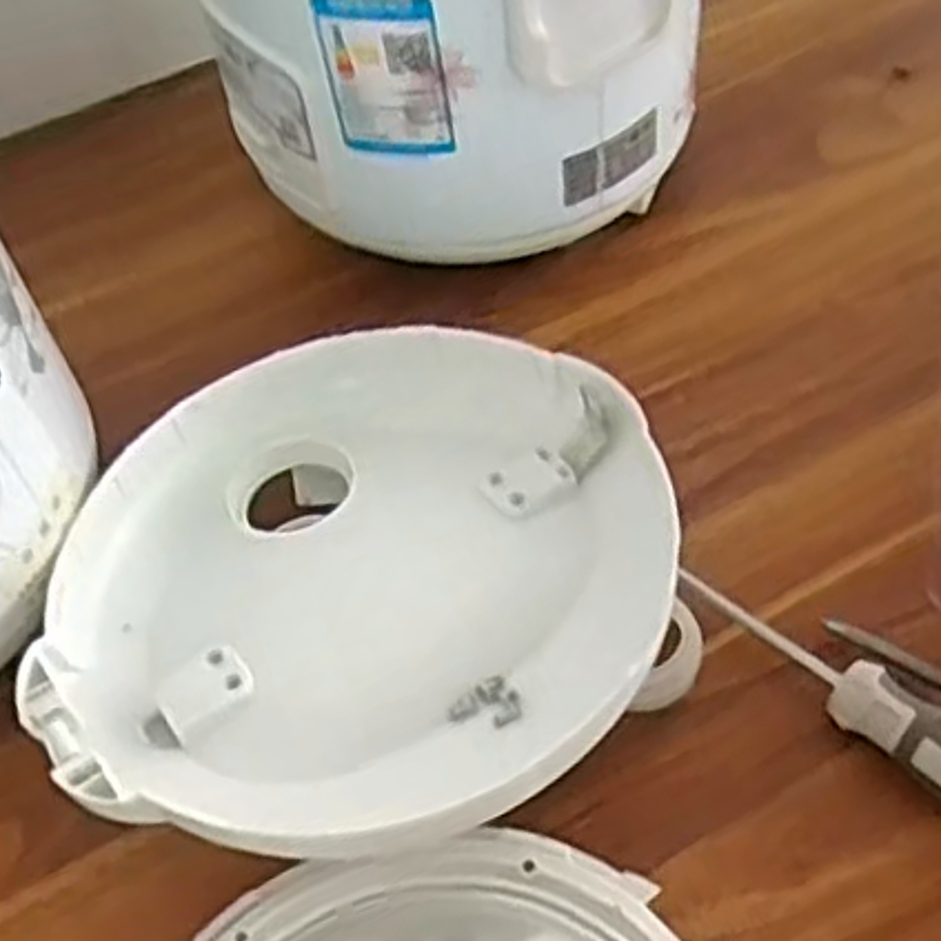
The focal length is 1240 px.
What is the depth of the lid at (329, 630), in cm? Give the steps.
Endpoints: (17, 665), (699, 661)
Real size ~ 24.0 cm
Size in pixels = sqrt((699 - 17)**2 + (665 - 661)**2) = 682 px
Distance from the camera = focal length * real size / size in pixels = 1240 * 24.0 / 682 = 43.6 cm
